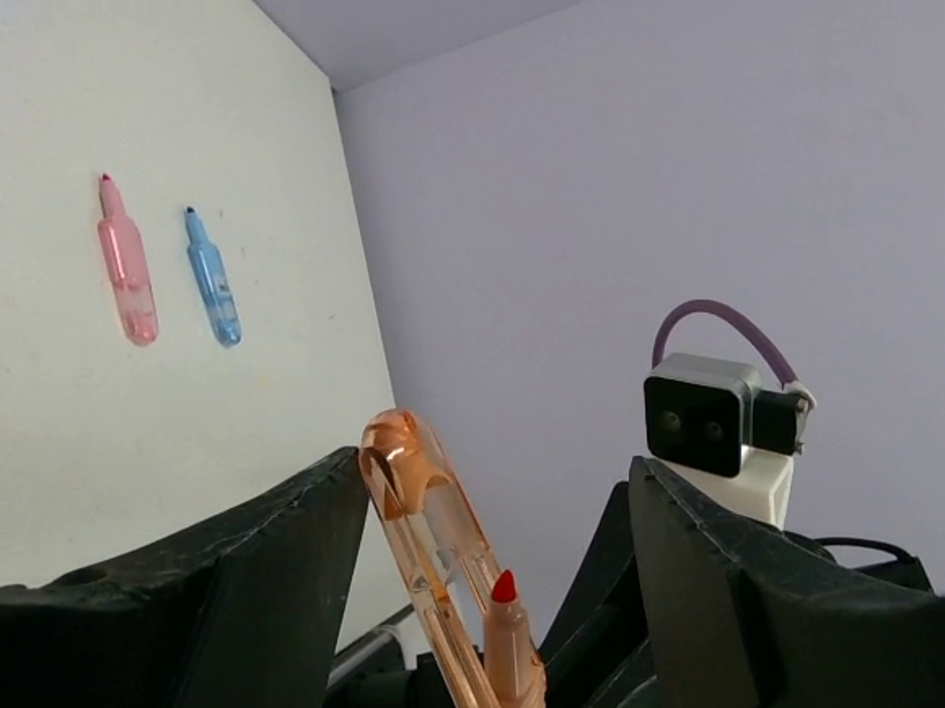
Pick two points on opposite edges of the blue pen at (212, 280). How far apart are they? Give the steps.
Actual size ≈ 11.4 cm
Edges: (188, 207), (234, 344)
Size in the image = sqrt((234 - 188)^2 + (344 - 207)^2) = 145 px
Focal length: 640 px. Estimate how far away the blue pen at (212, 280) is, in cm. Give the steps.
Distance = focal length * actual size / size in the image = 640 * 11.4 / 145 = 50.3 cm
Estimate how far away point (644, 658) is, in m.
0.19
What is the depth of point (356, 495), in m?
0.14
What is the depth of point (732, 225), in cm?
77.1
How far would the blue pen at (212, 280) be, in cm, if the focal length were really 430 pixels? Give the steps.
Distance = focal length * actual size / size in the image = 430 * 11.4 / 145 = 33.8 cm
